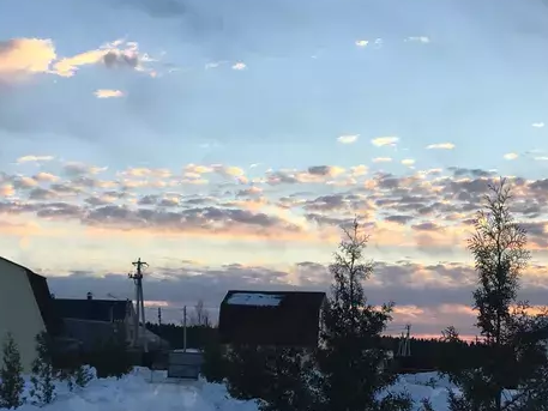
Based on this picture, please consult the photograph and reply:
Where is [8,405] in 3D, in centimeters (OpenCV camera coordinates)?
(-872, 664, 2820)

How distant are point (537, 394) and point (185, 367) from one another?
6539 cm

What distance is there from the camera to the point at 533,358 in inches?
341

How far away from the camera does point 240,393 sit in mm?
31718

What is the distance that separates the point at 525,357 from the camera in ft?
28.4

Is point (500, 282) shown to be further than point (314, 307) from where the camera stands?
No

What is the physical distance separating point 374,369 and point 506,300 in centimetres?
706

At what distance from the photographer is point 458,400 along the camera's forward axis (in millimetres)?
8815

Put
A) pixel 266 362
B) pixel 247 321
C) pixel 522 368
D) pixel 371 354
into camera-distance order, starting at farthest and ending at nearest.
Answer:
pixel 247 321
pixel 266 362
pixel 371 354
pixel 522 368

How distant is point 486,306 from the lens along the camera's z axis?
9.13 metres

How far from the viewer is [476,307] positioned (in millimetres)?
9189

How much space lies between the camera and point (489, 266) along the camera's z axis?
9.31 meters

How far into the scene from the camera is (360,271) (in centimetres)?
1680

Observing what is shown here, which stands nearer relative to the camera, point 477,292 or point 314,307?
point 477,292

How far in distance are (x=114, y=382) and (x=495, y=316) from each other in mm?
40397

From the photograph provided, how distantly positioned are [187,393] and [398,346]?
33159 millimetres

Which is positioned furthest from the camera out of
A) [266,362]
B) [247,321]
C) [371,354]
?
[247,321]

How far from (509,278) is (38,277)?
149 ft

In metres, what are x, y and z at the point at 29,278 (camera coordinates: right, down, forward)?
(-13.26, 4.02, 46.40)

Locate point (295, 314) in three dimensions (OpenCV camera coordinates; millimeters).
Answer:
(1576, 8628, 70735)

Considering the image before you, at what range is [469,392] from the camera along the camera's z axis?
8664mm

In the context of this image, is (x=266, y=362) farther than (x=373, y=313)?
Yes

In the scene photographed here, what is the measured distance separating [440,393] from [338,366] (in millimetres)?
22564
